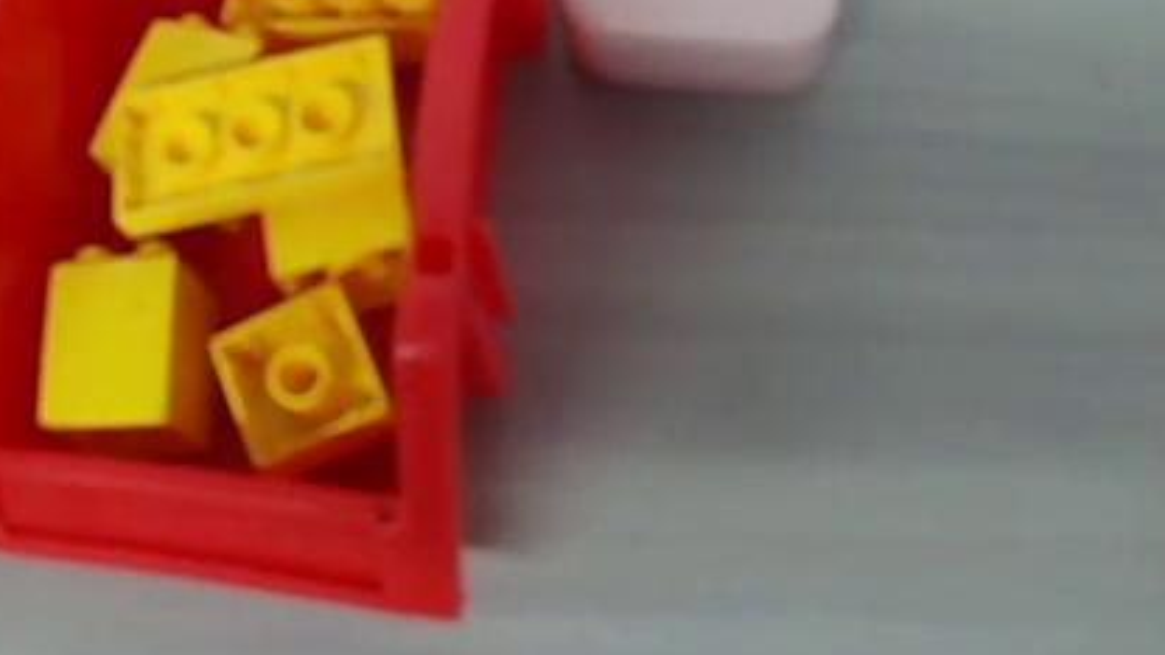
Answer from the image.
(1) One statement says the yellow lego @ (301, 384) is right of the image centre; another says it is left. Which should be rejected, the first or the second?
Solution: The first.
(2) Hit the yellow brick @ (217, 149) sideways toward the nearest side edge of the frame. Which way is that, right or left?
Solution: Left.
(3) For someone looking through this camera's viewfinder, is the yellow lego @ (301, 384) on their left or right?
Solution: Left.
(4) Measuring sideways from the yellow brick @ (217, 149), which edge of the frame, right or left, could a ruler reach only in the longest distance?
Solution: Right.
